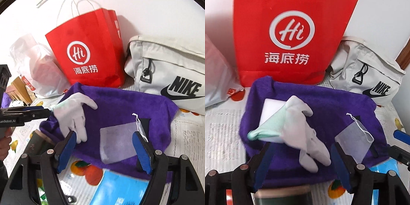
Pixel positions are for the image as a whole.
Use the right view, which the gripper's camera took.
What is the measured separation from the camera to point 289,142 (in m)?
0.15

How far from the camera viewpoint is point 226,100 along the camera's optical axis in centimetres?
23.0

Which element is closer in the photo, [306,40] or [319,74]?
[306,40]

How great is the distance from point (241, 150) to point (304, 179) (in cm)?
12.7

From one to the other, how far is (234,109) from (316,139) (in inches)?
7.50

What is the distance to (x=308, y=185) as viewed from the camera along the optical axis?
5.02 inches

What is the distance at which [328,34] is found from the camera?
0.21 meters

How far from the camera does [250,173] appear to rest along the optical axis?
62 millimetres

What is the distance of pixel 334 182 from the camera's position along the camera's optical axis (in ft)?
0.62

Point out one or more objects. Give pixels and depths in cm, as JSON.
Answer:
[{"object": "table cover", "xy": [210, 134], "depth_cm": 16.9}, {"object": "flat white block", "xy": [270, 108], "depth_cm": 21.3}, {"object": "fuzzy purple towel", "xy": [323, 104], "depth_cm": 30.0}, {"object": "limp white cotton glove", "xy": [304, 134], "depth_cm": 17.8}]

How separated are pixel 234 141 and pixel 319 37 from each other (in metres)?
0.27

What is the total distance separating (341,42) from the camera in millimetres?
291

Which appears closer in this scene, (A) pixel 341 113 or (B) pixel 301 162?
(B) pixel 301 162

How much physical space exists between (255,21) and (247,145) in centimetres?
21.2

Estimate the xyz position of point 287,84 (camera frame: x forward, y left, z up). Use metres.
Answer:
(0.262, 0.046, 0.042)

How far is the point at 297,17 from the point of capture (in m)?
0.17

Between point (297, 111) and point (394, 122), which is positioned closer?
point (297, 111)

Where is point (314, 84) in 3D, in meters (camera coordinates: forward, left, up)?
(0.331, -0.022, 0.053)
